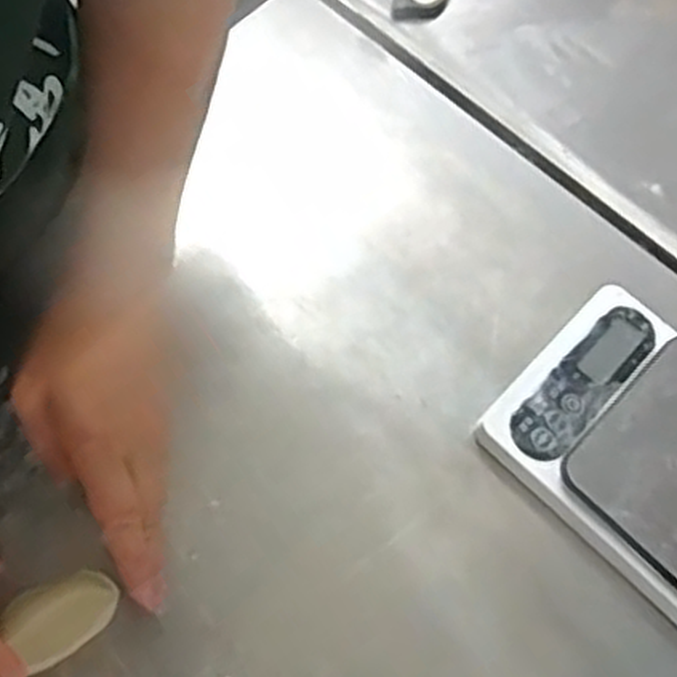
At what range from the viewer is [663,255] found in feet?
2.006

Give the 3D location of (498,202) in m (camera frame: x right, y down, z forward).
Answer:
(0.107, -0.093, 0.612)

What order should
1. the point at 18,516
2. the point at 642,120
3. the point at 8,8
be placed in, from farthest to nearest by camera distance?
the point at 642,120 → the point at 18,516 → the point at 8,8

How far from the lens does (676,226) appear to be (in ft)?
2.015

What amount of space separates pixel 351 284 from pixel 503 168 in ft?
0.468

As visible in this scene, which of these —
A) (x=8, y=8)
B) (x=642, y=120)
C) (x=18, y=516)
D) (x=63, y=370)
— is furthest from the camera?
(x=642, y=120)

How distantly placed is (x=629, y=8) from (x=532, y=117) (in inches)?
5.58

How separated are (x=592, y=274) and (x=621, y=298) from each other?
25mm

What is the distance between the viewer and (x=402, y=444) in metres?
0.538

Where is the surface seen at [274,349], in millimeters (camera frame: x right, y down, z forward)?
(-40, 6, 556)

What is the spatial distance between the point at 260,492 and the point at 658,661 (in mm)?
235

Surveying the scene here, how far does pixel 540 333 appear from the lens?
22.35 inches

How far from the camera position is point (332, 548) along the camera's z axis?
1.723 feet

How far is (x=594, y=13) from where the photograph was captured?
684 millimetres

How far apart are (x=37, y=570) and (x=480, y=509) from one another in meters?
0.252

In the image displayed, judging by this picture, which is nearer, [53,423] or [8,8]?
[8,8]

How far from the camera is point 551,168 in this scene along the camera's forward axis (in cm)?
62.5

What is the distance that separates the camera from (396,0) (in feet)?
2.144

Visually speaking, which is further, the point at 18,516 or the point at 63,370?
the point at 18,516

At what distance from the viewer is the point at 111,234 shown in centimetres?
42.5

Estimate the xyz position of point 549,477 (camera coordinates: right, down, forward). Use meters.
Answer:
(0.116, 0.076, 0.519)

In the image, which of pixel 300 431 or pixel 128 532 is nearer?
pixel 128 532

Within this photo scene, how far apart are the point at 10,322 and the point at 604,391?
350 mm
